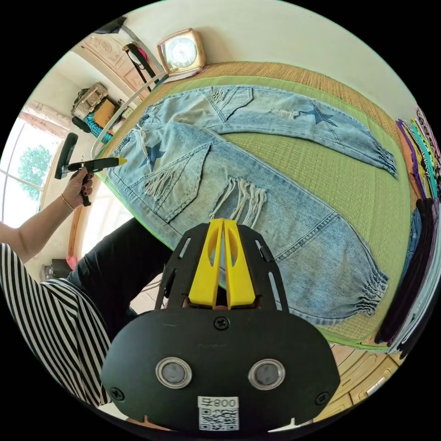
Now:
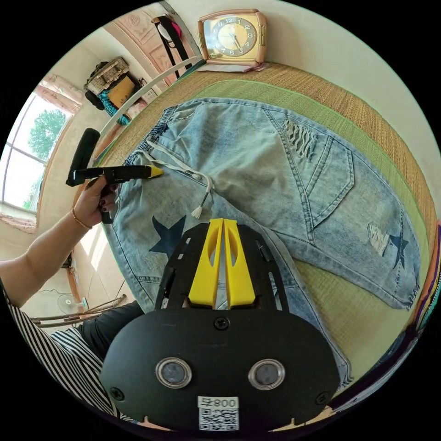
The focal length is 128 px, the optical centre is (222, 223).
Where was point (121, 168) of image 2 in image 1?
moved
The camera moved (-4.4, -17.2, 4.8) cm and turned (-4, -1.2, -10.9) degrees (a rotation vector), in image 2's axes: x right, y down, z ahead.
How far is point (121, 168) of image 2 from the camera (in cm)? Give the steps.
Same point in image 1: it moved, so can't triangulate
Depth ≈ 14.9 cm
